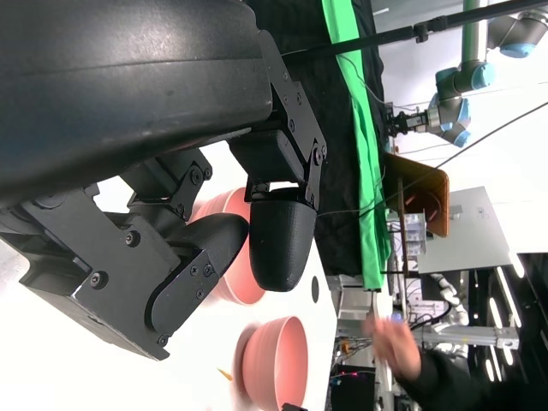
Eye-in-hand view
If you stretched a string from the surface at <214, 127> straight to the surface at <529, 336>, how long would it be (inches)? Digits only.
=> 195.6
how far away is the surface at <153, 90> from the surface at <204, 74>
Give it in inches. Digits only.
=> 0.6
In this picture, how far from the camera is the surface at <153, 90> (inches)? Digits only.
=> 2.6
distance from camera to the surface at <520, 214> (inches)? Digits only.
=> 85.2
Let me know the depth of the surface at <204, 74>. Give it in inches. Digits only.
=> 3.0
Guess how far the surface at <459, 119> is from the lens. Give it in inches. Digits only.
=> 54.9
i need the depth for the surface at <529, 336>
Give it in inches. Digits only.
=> 151.0
